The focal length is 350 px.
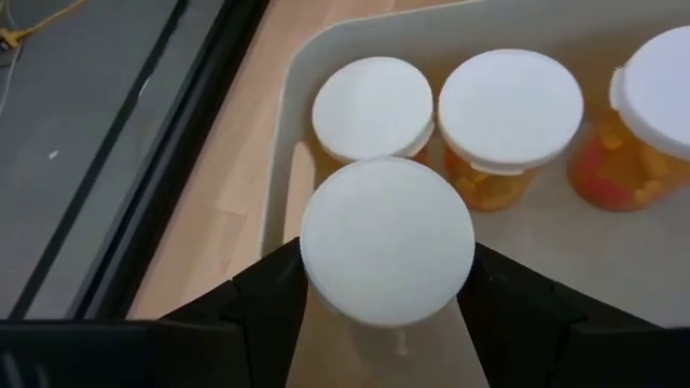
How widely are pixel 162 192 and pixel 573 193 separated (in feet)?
0.720

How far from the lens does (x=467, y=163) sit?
126 millimetres

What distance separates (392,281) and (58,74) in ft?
6.960

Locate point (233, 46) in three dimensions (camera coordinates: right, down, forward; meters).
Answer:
(-0.079, -0.103, 0.238)

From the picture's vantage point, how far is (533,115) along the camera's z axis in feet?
0.382

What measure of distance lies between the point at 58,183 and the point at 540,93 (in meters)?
1.690

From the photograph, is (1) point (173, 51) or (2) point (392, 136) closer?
(2) point (392, 136)

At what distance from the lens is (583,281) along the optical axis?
0.148 m

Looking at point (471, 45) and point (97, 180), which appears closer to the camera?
point (471, 45)

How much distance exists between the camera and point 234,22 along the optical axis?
0.794 feet

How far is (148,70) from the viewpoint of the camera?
145.2 centimetres

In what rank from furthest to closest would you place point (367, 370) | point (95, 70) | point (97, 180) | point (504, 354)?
1. point (95, 70)
2. point (97, 180)
3. point (367, 370)
4. point (504, 354)

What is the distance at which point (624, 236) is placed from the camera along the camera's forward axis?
150 mm

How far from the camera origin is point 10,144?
1.496m

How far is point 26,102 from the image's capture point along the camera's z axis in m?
1.583

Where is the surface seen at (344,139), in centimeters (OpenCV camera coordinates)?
(-0.1, -2.2, 13.0)

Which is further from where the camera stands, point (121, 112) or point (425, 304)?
point (121, 112)

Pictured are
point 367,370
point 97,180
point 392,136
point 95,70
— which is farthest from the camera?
point 95,70

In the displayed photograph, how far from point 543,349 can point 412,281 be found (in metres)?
0.031

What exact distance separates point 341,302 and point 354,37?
98mm

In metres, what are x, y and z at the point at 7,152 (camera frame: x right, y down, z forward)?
(-1.462, -0.194, 1.482)

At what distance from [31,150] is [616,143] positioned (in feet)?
6.418

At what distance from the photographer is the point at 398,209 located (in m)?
0.092
